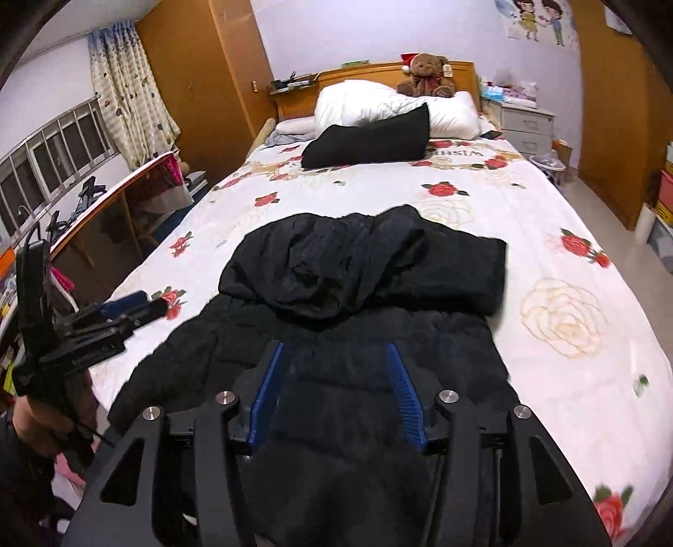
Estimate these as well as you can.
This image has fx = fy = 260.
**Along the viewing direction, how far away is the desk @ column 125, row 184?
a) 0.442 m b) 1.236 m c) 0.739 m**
c) 0.739 m

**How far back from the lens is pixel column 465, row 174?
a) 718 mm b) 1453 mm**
a) 718 mm

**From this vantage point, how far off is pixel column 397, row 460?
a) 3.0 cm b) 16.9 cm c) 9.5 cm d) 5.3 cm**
b) 16.9 cm

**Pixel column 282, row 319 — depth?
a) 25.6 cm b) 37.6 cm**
b) 37.6 cm

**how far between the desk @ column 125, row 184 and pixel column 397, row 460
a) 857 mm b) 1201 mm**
b) 1201 mm

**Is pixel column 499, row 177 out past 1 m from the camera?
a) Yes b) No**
b) No

